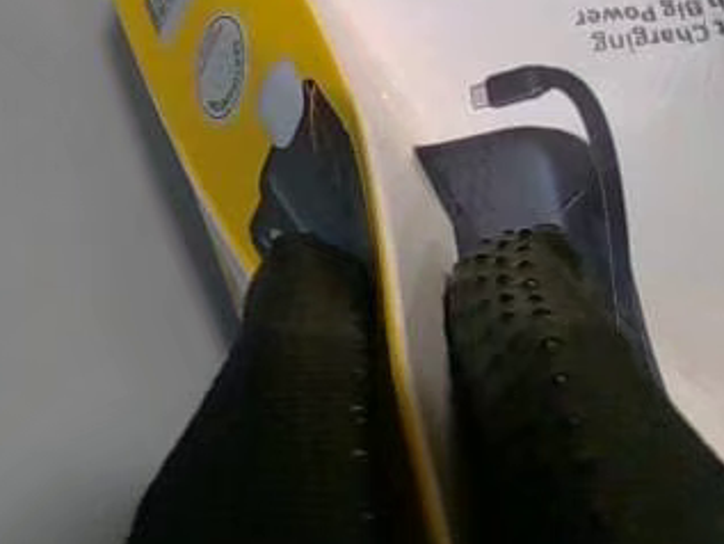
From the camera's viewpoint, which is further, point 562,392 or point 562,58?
point 562,58

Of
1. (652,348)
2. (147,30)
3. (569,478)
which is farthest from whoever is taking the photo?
(147,30)

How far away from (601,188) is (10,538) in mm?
93

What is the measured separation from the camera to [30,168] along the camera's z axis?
6.02 inches

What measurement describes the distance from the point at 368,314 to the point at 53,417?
7.3cm

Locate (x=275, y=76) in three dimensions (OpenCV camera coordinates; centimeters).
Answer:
(-1.1, -2.4, 11.3)

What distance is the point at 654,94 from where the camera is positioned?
13.8 cm

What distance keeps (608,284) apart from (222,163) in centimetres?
5.3

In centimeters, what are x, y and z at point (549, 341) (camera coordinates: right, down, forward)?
(1.4, 0.5, 7.0)

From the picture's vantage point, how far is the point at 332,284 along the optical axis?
0.078m

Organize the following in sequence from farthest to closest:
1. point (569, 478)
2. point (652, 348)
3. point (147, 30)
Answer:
point (147, 30) > point (652, 348) > point (569, 478)

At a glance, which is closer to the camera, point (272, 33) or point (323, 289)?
point (323, 289)

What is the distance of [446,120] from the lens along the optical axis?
12.7cm

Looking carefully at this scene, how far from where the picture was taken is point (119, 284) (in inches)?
5.75

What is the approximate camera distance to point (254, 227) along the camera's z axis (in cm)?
11.7

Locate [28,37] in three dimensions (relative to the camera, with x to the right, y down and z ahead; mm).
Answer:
(-62, -44, 168)

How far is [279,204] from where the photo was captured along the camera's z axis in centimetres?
11.0

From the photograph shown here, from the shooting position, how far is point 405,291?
8.2 cm

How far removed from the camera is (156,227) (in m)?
0.153

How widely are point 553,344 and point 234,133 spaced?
0.066 meters

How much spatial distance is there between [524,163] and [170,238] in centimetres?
6.1

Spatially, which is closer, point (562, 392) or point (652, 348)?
point (562, 392)

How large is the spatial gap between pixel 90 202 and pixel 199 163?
0.100ft
